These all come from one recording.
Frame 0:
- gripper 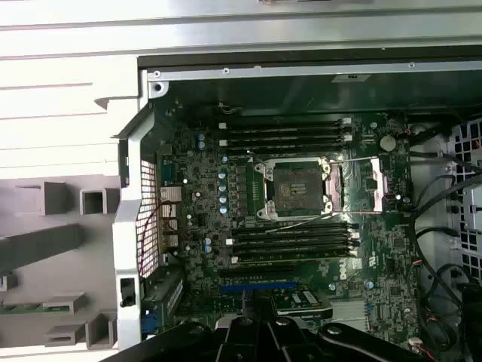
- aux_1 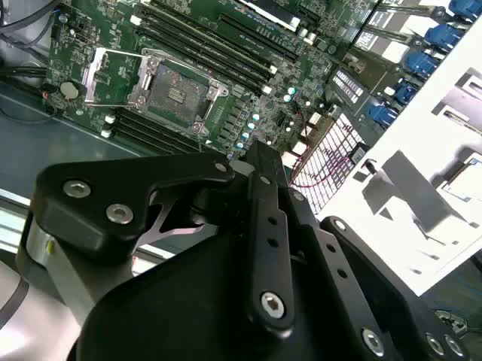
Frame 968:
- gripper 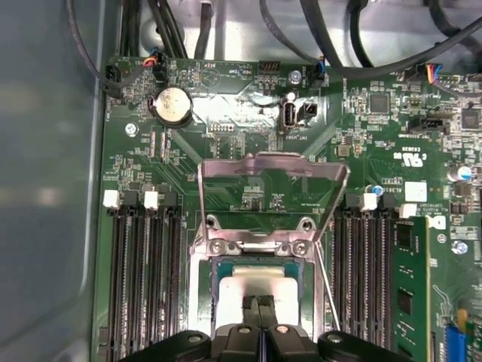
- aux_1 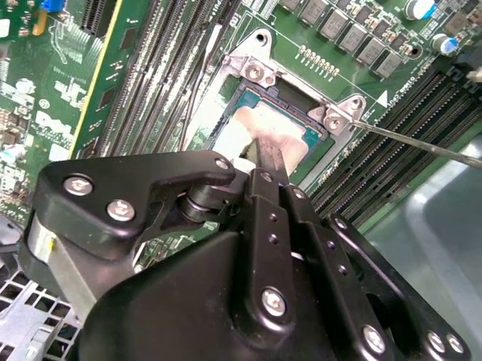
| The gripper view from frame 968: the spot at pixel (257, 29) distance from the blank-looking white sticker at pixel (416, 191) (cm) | 14.3 |
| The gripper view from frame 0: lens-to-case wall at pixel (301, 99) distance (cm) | 31.0 |
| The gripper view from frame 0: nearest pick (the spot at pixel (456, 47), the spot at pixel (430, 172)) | spot at pixel (456, 47) |
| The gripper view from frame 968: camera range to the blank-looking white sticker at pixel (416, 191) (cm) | 17.9 |
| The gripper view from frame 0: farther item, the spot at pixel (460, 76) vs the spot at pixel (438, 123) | spot at pixel (438, 123) |
